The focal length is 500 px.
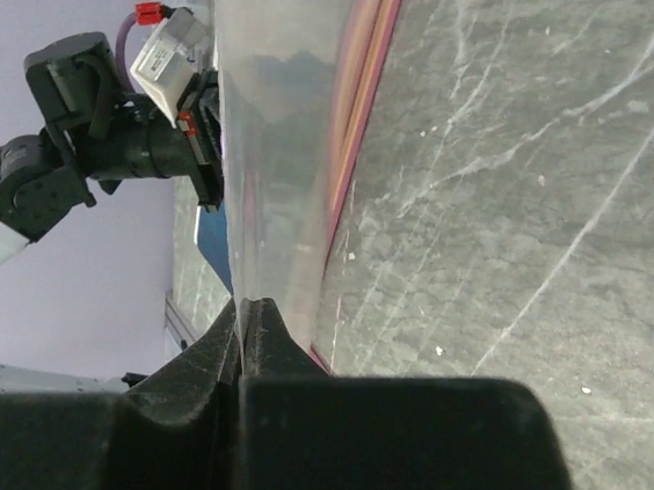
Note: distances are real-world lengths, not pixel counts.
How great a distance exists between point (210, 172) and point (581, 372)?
29.1cm

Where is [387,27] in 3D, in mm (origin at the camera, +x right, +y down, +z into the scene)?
(43, -156, 366)

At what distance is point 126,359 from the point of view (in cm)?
91.8

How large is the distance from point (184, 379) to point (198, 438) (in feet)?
0.125

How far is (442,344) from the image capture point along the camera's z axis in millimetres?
344

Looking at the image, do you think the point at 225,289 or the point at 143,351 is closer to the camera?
the point at 225,289

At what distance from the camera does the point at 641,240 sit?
0.781 feet

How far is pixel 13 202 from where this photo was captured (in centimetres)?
38.5

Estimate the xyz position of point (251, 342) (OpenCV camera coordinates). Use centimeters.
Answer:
(-1.6, 2.0, 10.2)

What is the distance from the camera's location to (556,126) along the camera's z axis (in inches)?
10.54

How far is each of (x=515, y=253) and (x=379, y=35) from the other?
0.620 feet

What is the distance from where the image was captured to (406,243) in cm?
36.7

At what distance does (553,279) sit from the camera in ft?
0.900

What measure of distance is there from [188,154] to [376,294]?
0.607ft

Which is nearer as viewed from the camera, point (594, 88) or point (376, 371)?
point (594, 88)

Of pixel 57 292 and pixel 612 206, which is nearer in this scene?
pixel 612 206

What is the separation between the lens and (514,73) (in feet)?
0.934

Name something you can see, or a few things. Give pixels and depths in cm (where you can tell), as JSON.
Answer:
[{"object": "clear pane", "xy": [271, 143]}, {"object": "marble tabletop", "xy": [585, 200], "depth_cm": 25.8}]
